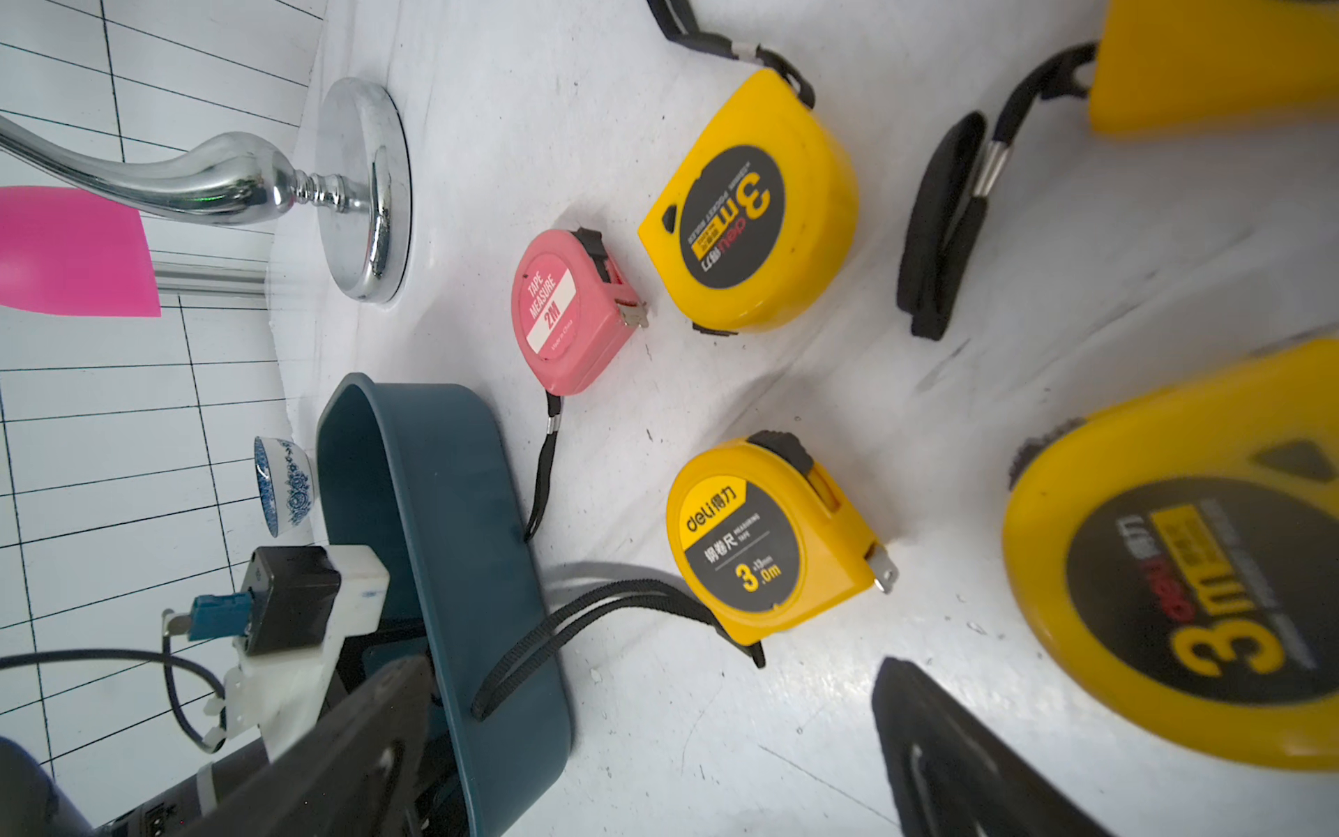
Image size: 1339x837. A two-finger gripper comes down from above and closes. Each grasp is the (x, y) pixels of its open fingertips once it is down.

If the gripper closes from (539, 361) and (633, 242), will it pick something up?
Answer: Yes

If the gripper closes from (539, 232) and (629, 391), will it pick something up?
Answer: Yes

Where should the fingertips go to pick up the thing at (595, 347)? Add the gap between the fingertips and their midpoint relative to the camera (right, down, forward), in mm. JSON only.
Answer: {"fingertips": [[575, 416], [579, 205]], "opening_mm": 86, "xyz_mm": [-33, -43, 210]}

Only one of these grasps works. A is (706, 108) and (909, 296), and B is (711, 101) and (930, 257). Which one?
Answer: A

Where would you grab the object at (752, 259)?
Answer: [[719, 361], [836, 23]]

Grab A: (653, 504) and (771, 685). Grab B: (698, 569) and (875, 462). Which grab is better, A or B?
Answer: B

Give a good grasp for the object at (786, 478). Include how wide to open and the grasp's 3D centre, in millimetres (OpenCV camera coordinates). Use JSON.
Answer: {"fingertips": [[712, 428], [826, 636]], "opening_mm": 70, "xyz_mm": [37, 33, 154]}

